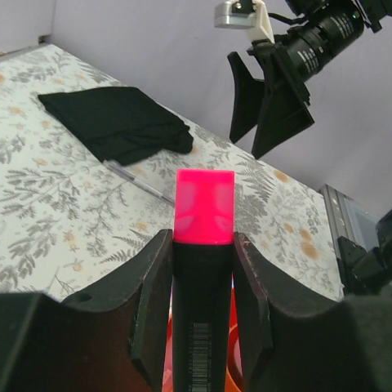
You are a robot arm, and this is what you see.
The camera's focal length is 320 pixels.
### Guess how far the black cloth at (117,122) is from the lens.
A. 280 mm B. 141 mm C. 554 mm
C. 554 mm

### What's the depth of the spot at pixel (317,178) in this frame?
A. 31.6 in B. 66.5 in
A. 31.6 in

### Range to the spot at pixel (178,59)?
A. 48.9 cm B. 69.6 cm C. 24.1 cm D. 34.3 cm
B. 69.6 cm

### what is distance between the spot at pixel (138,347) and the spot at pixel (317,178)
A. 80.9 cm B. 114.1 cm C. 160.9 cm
A. 80.9 cm

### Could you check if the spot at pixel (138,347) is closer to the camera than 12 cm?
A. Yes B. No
A. Yes

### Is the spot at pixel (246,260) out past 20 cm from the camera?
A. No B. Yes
A. No

